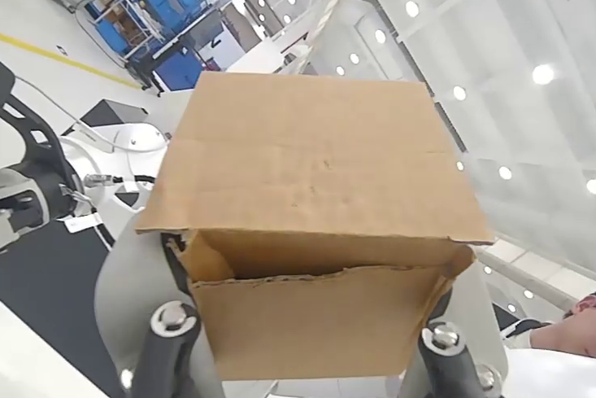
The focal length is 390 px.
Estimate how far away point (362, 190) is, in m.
0.10
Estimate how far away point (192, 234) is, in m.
0.09
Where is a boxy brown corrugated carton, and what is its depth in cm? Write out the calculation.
Location: (325, 207)
Opposite edges: (137, 222), (491, 235)
Span in the image = √((491 - 137)² + (235 - 222)²) = 354 px
Physical span ≈ 8.7 cm
Distance = focal length × physical span / span in the image = 390 × 8.7 / 354 = 9.6 cm
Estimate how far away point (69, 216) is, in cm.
36.2
